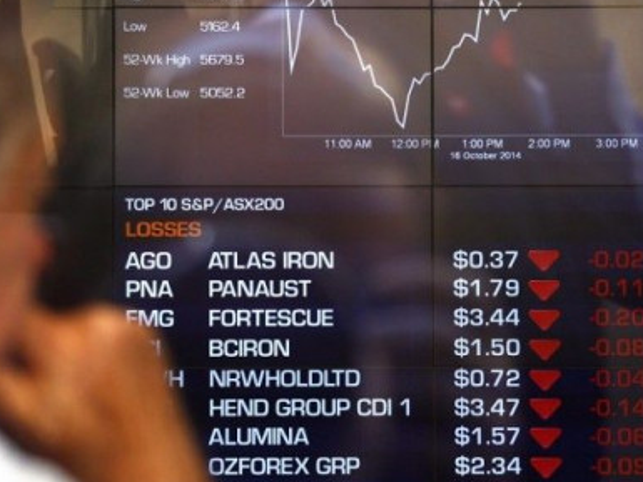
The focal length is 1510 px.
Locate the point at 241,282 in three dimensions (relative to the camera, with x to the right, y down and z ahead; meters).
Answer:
(-0.20, 0.10, 3.67)

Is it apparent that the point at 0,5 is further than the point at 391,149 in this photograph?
No

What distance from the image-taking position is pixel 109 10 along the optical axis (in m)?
3.63

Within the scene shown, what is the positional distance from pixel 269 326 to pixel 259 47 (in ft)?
2.22

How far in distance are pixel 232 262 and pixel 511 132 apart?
2.46ft

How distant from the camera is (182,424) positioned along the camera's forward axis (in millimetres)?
3540

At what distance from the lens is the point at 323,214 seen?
3650 millimetres

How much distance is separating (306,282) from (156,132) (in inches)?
20.3

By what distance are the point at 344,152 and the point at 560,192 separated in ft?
1.75

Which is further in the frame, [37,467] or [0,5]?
[0,5]

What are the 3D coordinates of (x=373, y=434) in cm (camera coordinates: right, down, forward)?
(13, 47, 365)

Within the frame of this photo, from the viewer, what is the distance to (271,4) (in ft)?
12.0

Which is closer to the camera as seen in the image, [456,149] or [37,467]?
[37,467]

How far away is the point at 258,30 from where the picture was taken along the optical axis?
144 inches

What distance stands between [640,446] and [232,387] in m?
1.01

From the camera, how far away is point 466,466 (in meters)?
3.67

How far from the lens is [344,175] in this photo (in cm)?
365

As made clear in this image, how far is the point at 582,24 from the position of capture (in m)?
3.68

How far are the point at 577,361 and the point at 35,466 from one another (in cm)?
255

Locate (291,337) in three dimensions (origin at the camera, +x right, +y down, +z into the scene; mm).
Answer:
(-73, 236, 3673)

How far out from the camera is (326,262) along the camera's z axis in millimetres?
3659

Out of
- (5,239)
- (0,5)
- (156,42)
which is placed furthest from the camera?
(156,42)

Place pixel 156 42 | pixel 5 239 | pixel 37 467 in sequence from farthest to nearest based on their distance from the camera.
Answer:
1. pixel 156 42
2. pixel 5 239
3. pixel 37 467
